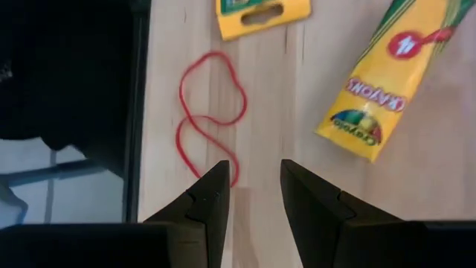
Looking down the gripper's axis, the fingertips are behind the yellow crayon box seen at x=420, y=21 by 3.9 cm.
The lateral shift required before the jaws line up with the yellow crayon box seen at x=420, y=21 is 8.3 cm to the right.
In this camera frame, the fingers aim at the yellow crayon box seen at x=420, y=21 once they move up.
